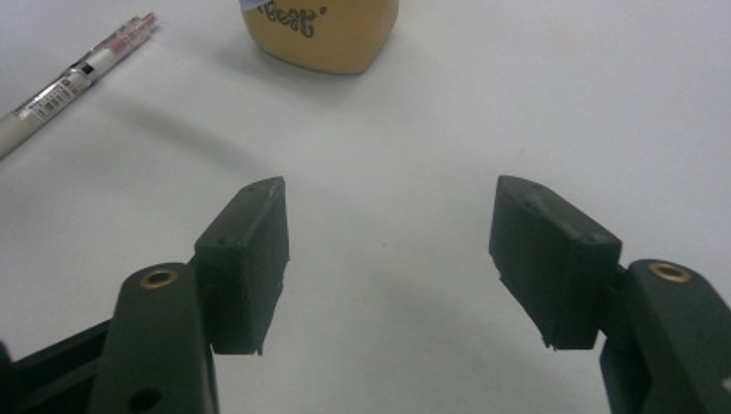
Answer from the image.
**How far is the point at column 376, row 25 from me, looking through this camera?
A) 0.11 m
B) 0.19 m**
B)

**Does the point at column 308, row 383 lie farther from the camera than the point at column 183, row 150?
A) No
B) Yes**
A)

**Estimate depth: the point at column 550, row 397.
A) 0.06 m
B) 0.08 m
C) 0.12 m**
C)

**Determine the distance from the point at column 183, row 150 to the point at column 94, row 134.
A) 0.05 m
B) 0.09 m**
A)

**does the point at column 183, row 287 exceed 0.04 m in distance from the camera
A) Yes
B) No**
A)

**Camera distance of the point at column 94, row 134?
A) 0.37 m
B) 0.18 m**
B)

**Quick check: how far is the point at column 183, row 287 from the point at column 550, row 397?
A) 0.37 m
B) 0.12 m
C) 0.65 m
D) 0.21 m**
B)

**What's the distance to the point at column 704, row 155 from the camera position?
A) 0.10 m
B) 0.18 m**
B)

